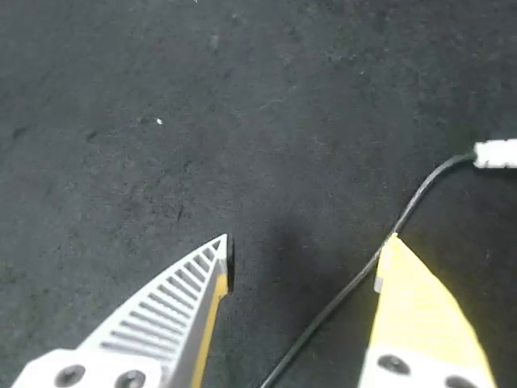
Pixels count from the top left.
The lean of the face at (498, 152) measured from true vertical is 71 degrees.
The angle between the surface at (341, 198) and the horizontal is 0 degrees.
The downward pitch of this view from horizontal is 85 degrees.
